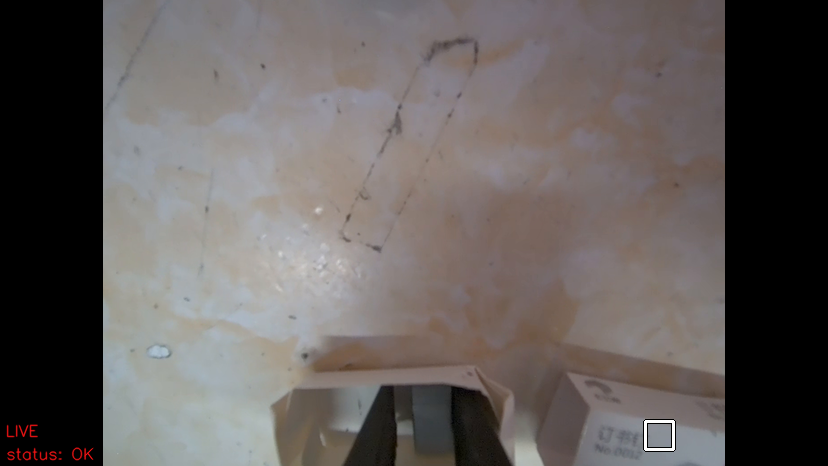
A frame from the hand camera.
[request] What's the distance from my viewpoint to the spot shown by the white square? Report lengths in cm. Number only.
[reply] 8
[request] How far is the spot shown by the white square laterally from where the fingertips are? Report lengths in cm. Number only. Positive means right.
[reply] 6
